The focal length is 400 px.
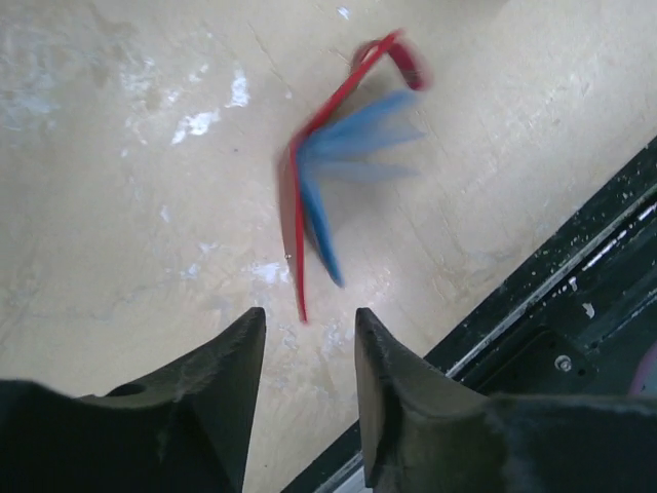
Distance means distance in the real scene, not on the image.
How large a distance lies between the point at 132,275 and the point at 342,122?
204mm

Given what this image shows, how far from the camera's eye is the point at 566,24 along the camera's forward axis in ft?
0.876

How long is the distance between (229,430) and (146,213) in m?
0.254

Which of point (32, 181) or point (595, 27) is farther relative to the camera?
point (32, 181)

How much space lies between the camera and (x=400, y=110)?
11.14 inches

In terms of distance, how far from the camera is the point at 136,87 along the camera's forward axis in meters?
0.277

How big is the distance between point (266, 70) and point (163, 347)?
23.8cm

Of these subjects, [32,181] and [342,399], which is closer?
[32,181]

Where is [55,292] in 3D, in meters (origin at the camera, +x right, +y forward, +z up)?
(-0.226, 0.322, -0.034)

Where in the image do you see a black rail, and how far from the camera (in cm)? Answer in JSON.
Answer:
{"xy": [575, 298], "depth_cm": 32.6}

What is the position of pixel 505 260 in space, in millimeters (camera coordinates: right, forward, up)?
(138, 318, -8)

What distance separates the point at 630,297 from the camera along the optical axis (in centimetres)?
32.4

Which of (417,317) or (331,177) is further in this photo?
(417,317)

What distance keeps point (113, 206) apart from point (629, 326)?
426 millimetres

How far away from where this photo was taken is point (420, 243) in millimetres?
313

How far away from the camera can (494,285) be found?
32.5 cm

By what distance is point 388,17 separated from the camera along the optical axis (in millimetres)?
265

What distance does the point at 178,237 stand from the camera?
12.18 inches
